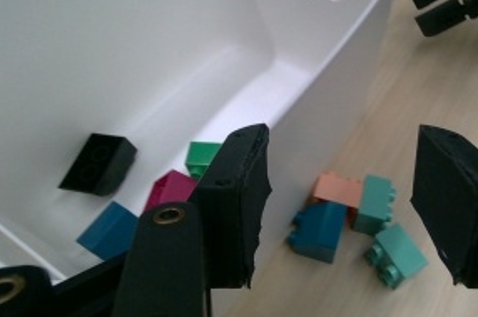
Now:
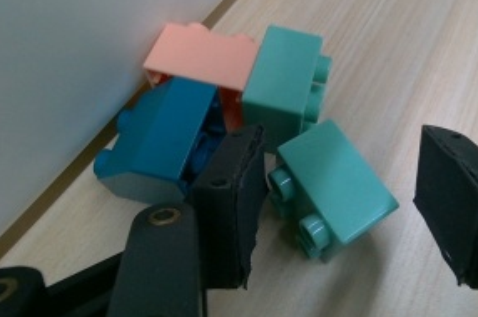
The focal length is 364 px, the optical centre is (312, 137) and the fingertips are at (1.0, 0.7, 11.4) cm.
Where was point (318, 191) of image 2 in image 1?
[393, 254]
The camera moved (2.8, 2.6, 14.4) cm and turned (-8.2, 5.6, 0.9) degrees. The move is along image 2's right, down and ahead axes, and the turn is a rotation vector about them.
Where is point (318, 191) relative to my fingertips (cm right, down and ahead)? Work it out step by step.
In image 1: (393, 254)
Lens distortion: small
Without the rotation = (393, 254) rotated by (8.2, -5.6, -0.9) degrees = (356, 196)
Parallax in x = 356 - 318 = 38 px
Pixels from centre = 356 - 312 = 44 px
Depth = (focal length × move right - pixels from centre × move ahead) / parallax = (364 × 2.8 - 44 × 14.4) / 38 = (1019.2 - 633.6) / 38 = 385.6 / 38 = 10.1 cm
Right of the camera = (x - centre x) × depth / focal length = (318 - 312) × 10.1 / 364 = 0.2 cm
Down from the camera = (y - centre y) × depth / focal length = (191 - 137) × 10.1 / 364 = 1.5 cm
From the fingertips = (right, down, depth) - fingertips = (0.2, 1.5, 10.1) - (1.0, 0.7, 11.4) = (-0.8, 0.8, -1.3) cm
Would the fingertips close on that exact spot? yes
